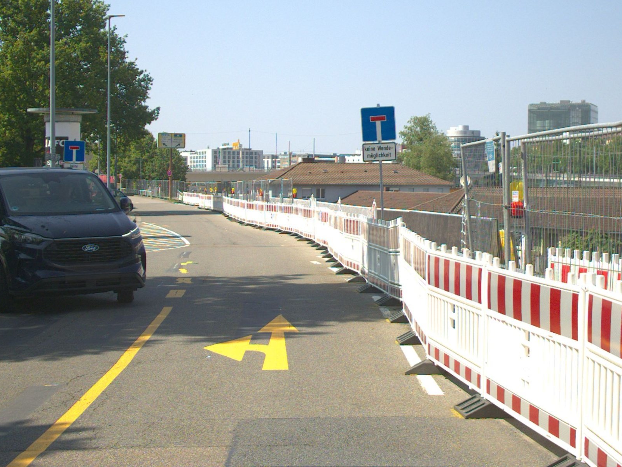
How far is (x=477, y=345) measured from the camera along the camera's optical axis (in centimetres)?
975

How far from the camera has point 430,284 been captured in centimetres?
1269

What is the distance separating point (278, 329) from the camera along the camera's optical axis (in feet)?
49.3

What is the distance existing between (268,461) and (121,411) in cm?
226

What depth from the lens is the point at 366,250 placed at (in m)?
23.0

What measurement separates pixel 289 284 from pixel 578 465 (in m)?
14.6

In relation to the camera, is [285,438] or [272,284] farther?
[272,284]

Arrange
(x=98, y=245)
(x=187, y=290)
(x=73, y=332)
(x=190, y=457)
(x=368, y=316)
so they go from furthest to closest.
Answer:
1. (x=187, y=290)
2. (x=98, y=245)
3. (x=368, y=316)
4. (x=73, y=332)
5. (x=190, y=457)

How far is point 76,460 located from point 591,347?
3.11m

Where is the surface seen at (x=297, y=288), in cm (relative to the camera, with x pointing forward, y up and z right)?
(2086, -86, -20)

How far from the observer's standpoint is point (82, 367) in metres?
12.3

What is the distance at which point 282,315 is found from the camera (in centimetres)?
1687

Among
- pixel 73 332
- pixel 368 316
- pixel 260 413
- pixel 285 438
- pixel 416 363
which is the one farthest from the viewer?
pixel 368 316

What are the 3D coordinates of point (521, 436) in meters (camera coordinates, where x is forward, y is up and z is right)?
(8.54, -1.30, 1.35)

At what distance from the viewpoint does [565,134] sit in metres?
9.69

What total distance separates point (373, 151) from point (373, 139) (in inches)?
18.5

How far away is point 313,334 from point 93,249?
180 inches

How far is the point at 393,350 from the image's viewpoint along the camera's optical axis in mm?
13153

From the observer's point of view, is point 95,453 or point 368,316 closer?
point 95,453

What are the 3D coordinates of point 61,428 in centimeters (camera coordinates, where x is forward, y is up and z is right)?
(913, -132, -170)

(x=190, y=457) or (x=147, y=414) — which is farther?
(x=147, y=414)

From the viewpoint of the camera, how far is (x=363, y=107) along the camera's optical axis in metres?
23.2

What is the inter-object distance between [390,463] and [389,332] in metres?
6.84
